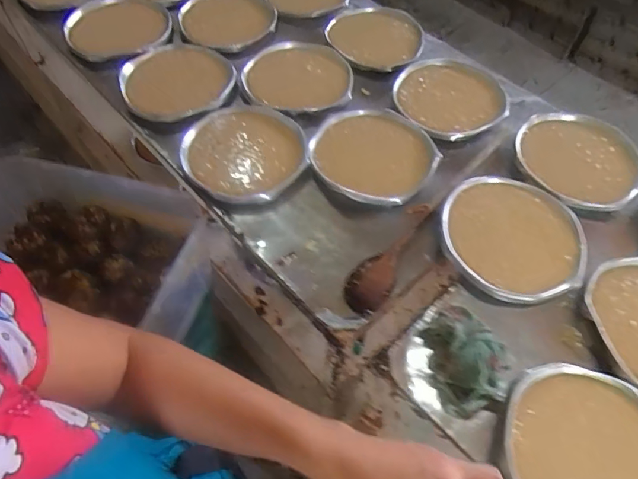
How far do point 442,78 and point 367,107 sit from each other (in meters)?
0.16

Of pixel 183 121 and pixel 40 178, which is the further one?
pixel 40 178

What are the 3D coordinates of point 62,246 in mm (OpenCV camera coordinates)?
(-486, 14, 847)

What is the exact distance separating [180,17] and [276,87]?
0.31 metres

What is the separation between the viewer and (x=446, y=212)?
0.66 meters

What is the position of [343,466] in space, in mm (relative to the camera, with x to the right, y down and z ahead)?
(18, 172, 339)

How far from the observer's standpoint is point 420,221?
2.191 feet

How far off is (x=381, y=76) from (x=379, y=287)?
0.45 metres

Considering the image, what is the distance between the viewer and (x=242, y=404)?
371 millimetres

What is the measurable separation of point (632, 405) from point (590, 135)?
444mm

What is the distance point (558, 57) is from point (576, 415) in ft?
8.21

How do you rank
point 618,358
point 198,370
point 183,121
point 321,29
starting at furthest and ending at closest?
point 321,29
point 183,121
point 618,358
point 198,370

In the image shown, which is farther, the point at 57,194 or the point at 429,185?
the point at 57,194

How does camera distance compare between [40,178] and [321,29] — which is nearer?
[40,178]

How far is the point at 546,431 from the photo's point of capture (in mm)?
497

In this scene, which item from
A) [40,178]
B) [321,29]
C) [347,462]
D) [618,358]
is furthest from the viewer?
[321,29]

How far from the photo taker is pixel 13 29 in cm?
131.2

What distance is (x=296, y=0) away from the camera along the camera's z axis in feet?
3.38

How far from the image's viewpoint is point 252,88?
0.86 m

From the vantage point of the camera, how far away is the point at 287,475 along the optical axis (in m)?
1.26

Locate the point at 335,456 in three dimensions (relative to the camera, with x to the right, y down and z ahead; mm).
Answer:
(13, 166, 343)

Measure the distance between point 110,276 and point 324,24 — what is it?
0.68 metres

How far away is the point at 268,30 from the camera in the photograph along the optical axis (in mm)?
952
